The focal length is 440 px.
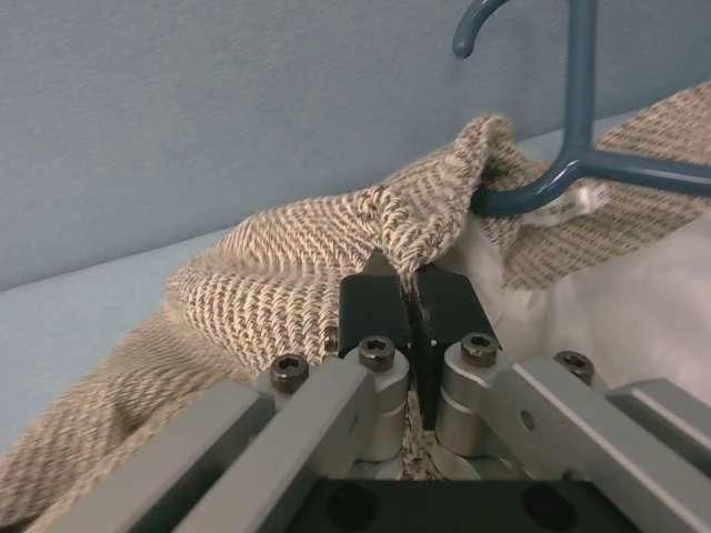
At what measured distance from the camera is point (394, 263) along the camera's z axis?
7.28 inches

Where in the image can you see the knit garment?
(278, 289)

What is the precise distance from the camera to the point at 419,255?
180 mm
